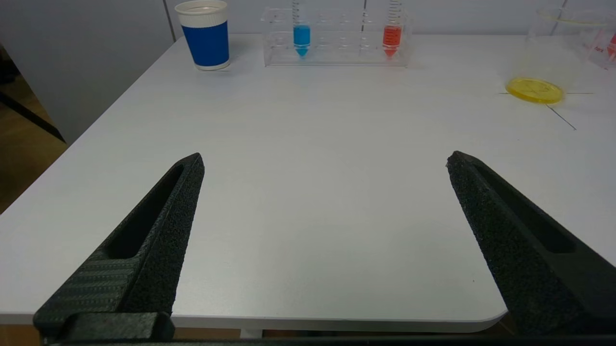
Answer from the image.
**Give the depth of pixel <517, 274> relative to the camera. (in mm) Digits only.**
81

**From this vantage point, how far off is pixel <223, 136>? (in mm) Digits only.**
369

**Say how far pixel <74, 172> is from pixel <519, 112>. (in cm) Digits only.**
53.6

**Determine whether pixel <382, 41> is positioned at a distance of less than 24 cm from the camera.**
No

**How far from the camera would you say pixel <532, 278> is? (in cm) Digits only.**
7.5

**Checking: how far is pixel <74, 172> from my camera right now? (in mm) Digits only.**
326

